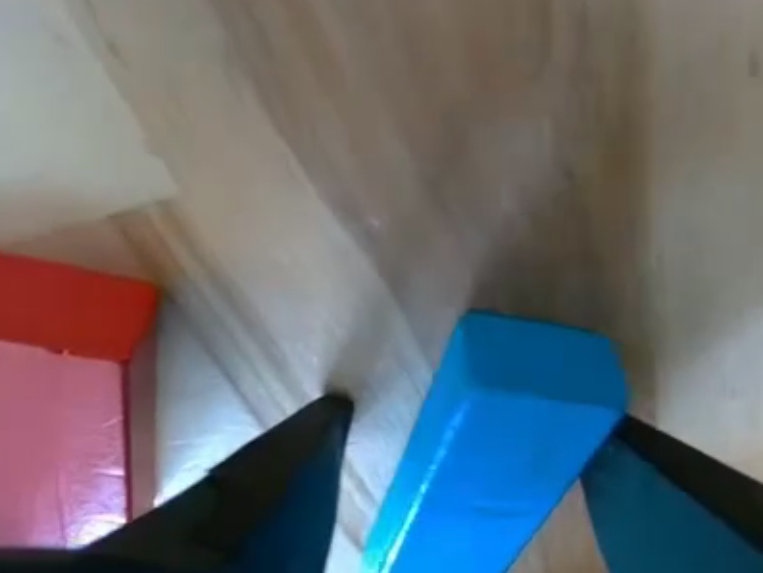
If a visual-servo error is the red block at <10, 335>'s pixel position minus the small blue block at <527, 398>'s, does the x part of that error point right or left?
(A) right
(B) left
B
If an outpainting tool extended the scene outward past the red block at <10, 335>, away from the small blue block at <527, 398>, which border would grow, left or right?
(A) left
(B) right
A
